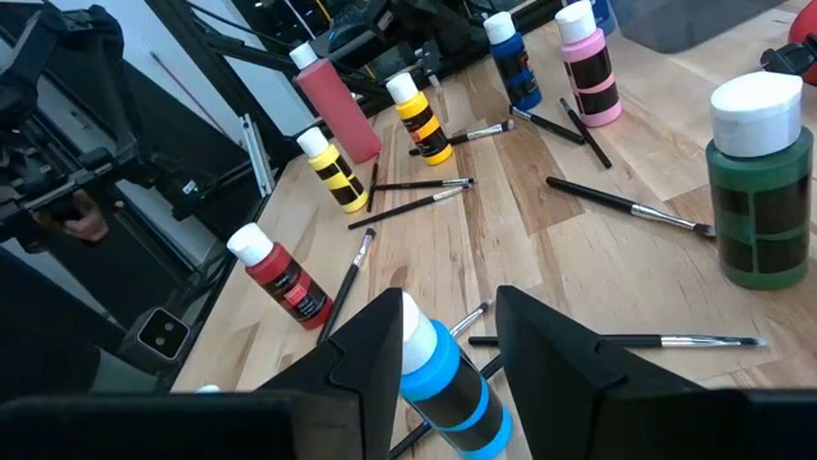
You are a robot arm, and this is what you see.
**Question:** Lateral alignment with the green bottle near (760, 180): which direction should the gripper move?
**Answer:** right

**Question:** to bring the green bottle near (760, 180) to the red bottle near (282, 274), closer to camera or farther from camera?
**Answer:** farther

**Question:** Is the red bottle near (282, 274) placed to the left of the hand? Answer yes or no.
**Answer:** yes

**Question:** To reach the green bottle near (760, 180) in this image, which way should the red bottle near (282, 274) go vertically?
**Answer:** up

